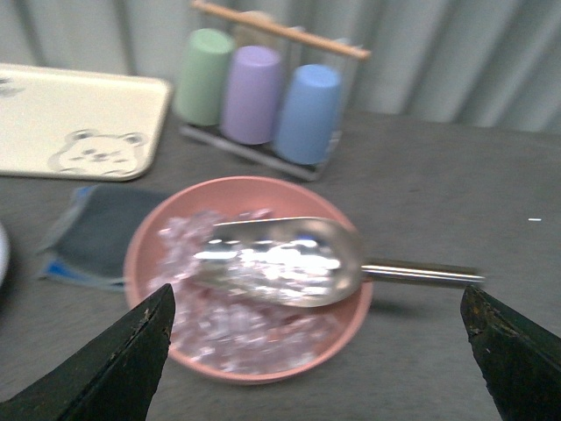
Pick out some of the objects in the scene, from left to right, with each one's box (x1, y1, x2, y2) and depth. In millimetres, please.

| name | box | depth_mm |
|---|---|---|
| beige bear tray | [0, 63, 171, 181] | 512 |
| dark gray cloth | [39, 184, 168, 290] | 367 |
| pink bowl | [124, 176, 373, 384] | 359 |
| green cup | [173, 28, 235, 126] | 449 |
| cup drying rack | [179, 0, 370, 182] | 457 |
| metal scoop | [193, 217, 484, 307] | 306 |
| purple cup | [220, 46, 283, 145] | 425 |
| blue cup | [273, 64, 341, 165] | 421 |

